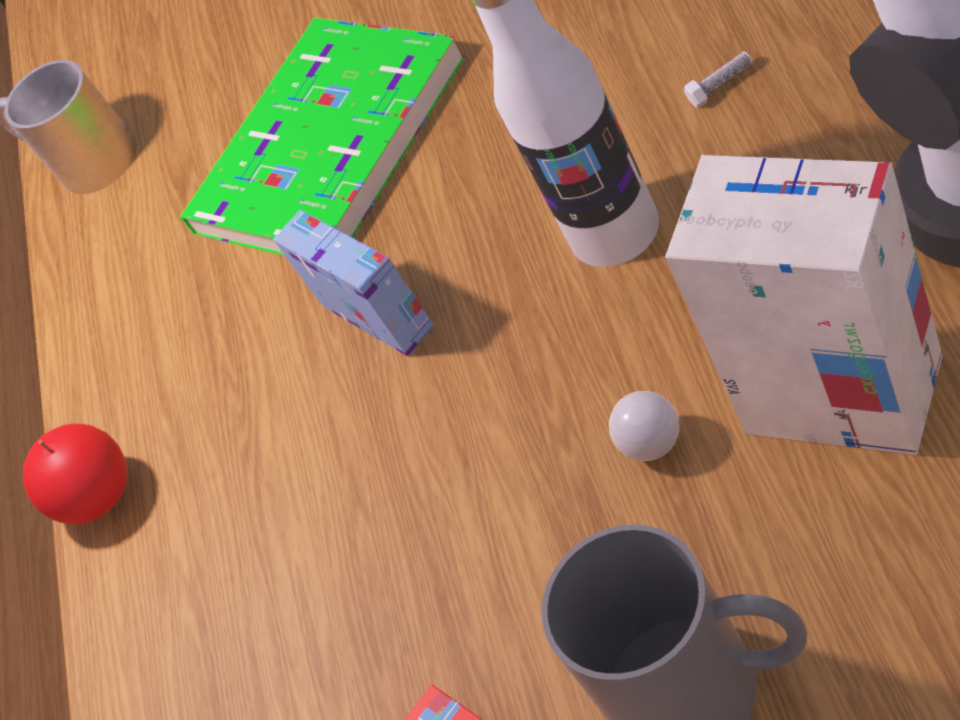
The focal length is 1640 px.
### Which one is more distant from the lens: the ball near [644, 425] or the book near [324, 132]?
book

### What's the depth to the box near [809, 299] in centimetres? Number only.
78.7

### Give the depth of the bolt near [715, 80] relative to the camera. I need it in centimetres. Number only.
107.4

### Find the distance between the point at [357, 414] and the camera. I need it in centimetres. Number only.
104.0

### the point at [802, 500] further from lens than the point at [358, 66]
no

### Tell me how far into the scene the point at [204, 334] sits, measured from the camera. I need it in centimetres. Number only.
113.1

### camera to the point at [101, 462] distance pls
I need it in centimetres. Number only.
103.7

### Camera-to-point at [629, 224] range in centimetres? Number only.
100.8

